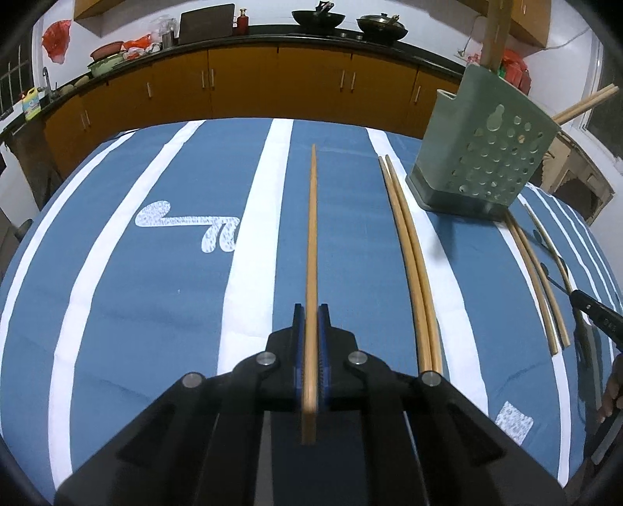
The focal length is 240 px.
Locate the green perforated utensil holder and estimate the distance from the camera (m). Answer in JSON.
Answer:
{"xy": [485, 152], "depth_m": 0.153}

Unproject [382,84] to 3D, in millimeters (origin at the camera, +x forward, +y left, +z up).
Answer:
(1035, -394, 934)

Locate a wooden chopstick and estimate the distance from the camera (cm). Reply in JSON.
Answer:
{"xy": [312, 234], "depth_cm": 16.9}

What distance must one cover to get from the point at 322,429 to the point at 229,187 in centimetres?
19.5

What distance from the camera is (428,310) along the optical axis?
13.7 centimetres

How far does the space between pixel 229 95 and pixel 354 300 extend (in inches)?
55.20

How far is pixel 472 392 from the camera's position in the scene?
105 millimetres

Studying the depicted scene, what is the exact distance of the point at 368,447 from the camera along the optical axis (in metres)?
0.042

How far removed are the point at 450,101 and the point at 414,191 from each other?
102 millimetres

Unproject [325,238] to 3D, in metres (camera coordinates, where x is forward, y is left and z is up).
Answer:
(0.171, -0.010, 0.011)

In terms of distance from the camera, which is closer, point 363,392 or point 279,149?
point 363,392

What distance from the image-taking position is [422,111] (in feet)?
3.754

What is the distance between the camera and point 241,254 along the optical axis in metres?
0.154

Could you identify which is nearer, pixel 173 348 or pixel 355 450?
pixel 355 450

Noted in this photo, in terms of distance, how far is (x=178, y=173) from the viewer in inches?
8.18

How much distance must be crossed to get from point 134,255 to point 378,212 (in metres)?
0.199

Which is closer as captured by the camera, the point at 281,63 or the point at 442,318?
the point at 442,318

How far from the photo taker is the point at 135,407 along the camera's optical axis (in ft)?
0.270

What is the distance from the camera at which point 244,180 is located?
205mm
